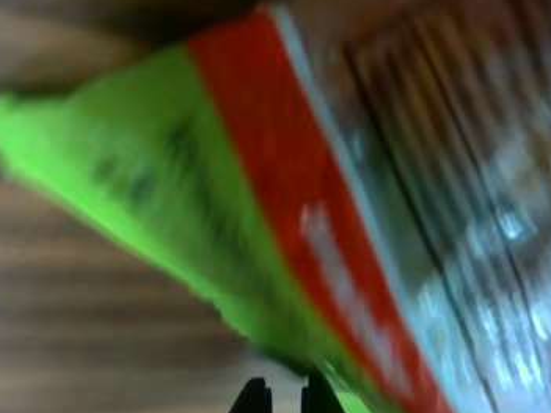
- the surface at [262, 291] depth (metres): 0.084
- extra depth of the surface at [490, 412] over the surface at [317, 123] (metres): 0.024
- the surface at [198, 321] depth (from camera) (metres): 0.087
